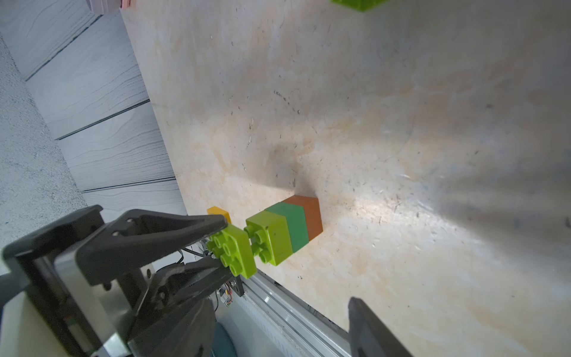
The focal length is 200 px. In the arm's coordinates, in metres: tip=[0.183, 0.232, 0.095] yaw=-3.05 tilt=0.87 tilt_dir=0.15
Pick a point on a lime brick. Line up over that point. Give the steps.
Lime brick: pixel (229, 244)
Going straight down, the gripper lands at: (372, 227)
Offset right in the image ≈ -0.055 m
Offset up in the image ≈ -0.005 m
Image right, in the arm's axes = (cos(yaw), sin(yaw)) = (cos(-3.05), sin(-3.05)) = (-0.996, -0.091)
Image up, in the arm's axes = (-sin(yaw), cos(yaw)) = (0.091, -0.996)
Move = offset right * image right + offset up * image up = -0.055 * (-0.996, -0.091) + (-0.005) * (0.091, -0.996) = (0.054, 0.010) m
Target = tip + move = (0.183, 0.232) + (0.054, 0.010) = (0.237, 0.242) m
Length of the move = sqrt(0.054^2 + 0.010^2) = 0.055 m
Lined up before moving (within 0.02 m)? 0.055 >= 0.02, so no
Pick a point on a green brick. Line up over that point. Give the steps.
Green brick: pixel (266, 225)
Going straight down, the gripper lands at: (372, 227)
Offset right in the image ≈ -0.051 m
Offset up in the image ≈ -0.001 m
Image right, in the arm's axes = (cos(yaw), sin(yaw)) = (cos(-3.05), sin(-3.05)) = (-0.996, -0.091)
Image up, in the arm's axes = (-sin(yaw), cos(yaw)) = (0.091, -0.996)
Move = offset right * image right + offset up * image up = -0.051 * (-0.996, -0.091) + (-0.001) * (0.091, -0.996) = (0.051, 0.006) m
Target = tip + move = (0.183, 0.232) + (0.051, 0.006) = (0.234, 0.238) m
Length of the move = sqrt(0.051^2 + 0.006^2) = 0.051 m
Lined up before moving (within 0.02 m)? 0.051 >= 0.02, so no
